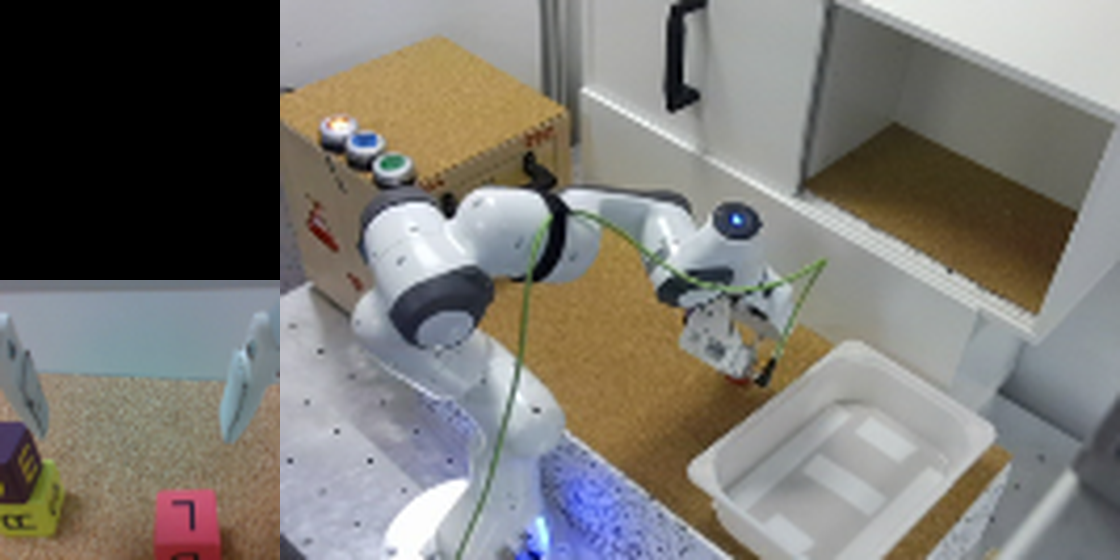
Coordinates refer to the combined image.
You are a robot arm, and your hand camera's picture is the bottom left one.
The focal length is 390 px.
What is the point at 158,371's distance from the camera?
1.224 ft

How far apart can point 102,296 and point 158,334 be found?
0.207ft

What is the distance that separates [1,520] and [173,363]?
20.8 cm

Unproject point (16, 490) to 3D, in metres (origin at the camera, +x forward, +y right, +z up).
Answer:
(0.219, -0.068, -0.039)

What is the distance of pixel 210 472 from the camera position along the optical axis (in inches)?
10.89

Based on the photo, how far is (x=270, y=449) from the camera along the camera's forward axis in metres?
0.288

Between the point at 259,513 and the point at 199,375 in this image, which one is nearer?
the point at 259,513

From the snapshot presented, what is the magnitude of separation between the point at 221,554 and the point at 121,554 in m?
0.059

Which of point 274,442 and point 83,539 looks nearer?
point 83,539

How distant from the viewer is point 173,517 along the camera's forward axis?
8.26 inches

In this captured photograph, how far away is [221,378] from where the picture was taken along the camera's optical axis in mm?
361

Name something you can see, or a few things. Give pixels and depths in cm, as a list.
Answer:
- pink block (184, 528): 20.4 cm
- purple block (12, 453): 21.1 cm
- yellow-green block (31, 505): 23.1 cm

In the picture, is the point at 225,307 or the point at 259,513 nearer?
the point at 259,513

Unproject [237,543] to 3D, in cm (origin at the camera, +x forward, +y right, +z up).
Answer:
(23.3, 5.7, -7.3)

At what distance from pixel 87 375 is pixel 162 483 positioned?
0.520ft

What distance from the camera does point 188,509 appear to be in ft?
0.699

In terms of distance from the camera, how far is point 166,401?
1.129ft

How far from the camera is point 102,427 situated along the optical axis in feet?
1.062
